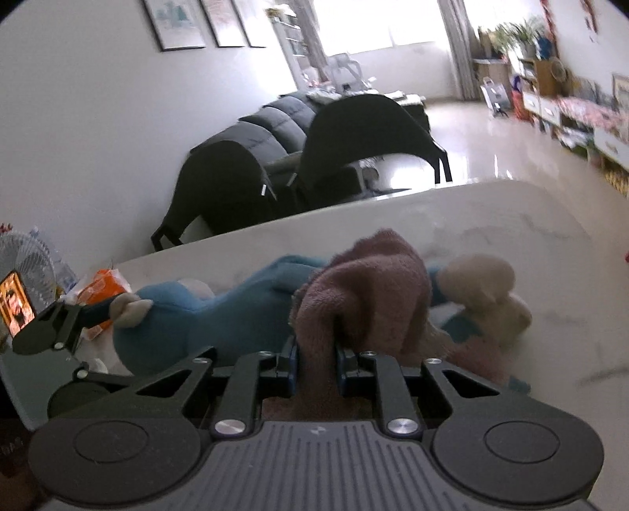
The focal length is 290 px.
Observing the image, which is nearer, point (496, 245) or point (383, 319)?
point (383, 319)

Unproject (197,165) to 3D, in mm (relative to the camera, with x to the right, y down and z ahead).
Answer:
(-508, -458, 1118)

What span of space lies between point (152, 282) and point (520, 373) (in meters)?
0.583

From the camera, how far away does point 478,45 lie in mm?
2870

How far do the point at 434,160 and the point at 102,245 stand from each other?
4.058 feet

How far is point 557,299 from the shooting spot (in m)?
0.220

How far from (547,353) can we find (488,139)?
290.6cm

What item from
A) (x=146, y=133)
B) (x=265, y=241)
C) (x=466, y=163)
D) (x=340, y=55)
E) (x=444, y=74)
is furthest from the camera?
(x=444, y=74)

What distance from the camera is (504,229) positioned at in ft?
1.033

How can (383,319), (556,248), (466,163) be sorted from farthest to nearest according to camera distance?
1. (466,163)
2. (556,248)
3. (383,319)

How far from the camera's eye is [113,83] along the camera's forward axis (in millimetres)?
847

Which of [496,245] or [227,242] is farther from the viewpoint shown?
[227,242]

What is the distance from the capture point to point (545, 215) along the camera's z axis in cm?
30.7

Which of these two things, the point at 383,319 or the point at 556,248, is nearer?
the point at 383,319

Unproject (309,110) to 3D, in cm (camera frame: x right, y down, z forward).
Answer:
(-7.8, -159.5, 256.1)

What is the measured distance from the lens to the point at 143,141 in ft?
3.511

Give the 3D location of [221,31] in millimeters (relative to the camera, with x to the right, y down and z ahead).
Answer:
(-741, -1875, 1610)

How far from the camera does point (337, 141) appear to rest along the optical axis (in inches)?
39.45

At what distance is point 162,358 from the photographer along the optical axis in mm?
237

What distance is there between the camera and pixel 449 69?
3323mm

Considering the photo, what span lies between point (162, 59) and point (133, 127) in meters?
0.524

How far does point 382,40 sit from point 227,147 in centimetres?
388.2

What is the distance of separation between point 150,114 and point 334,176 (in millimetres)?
947
